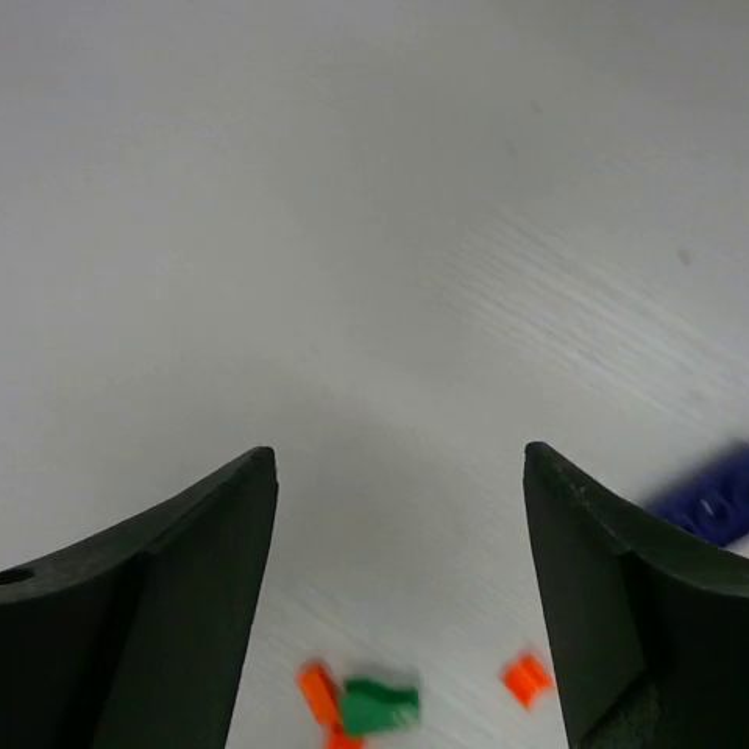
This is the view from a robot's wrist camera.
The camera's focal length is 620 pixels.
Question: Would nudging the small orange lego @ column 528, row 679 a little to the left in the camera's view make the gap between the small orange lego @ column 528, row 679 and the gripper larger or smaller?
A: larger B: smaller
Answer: B: smaller

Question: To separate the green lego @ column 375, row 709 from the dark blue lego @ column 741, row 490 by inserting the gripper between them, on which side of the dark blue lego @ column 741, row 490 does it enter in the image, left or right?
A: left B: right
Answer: A: left

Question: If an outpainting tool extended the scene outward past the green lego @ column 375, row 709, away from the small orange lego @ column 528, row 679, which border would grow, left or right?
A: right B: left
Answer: B: left

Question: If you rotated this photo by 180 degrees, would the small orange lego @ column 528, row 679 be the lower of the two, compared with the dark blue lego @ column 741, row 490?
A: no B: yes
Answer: A: no

